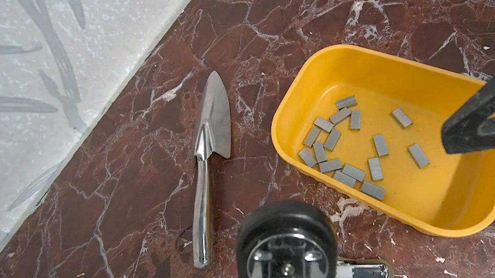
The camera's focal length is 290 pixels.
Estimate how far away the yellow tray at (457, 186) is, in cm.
31.8
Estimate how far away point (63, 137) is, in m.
0.51
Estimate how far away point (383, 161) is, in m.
0.36
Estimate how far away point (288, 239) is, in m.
0.10
